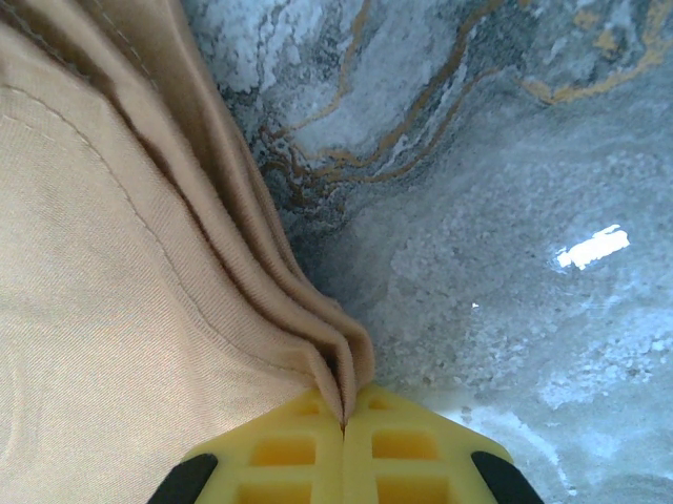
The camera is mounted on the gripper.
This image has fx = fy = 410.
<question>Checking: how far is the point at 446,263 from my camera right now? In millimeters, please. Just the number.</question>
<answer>75</answer>
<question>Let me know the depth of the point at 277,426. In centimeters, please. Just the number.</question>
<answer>7.3</answer>
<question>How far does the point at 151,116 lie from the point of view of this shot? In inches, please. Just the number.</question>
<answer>2.7</answer>
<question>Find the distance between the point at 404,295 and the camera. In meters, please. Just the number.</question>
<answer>0.080</answer>
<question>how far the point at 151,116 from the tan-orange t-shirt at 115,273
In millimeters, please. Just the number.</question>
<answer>37</answer>
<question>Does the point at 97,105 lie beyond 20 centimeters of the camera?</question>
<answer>Nope.</answer>
